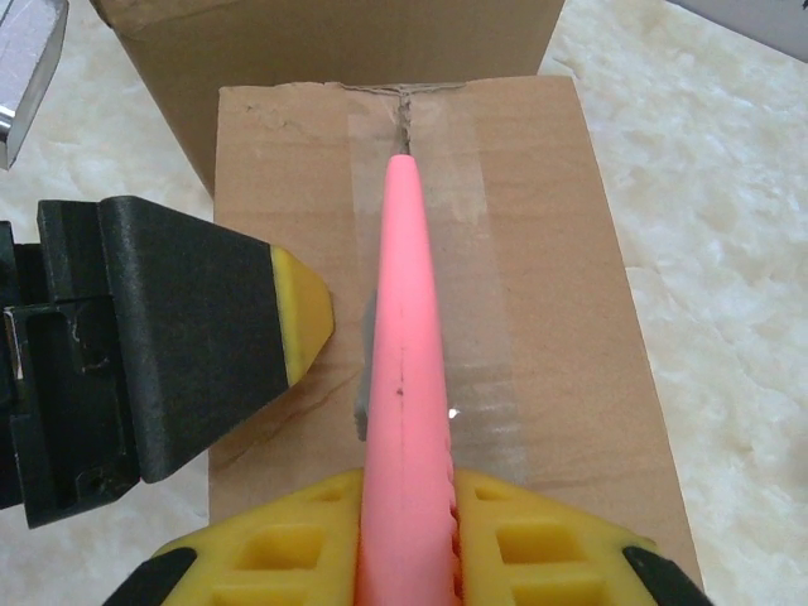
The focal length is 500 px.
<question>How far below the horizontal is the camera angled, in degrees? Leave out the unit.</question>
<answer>71</answer>
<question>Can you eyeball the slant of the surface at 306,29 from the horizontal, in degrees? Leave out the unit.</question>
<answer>88</answer>
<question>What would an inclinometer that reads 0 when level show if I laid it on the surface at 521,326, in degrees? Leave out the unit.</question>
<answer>1</answer>
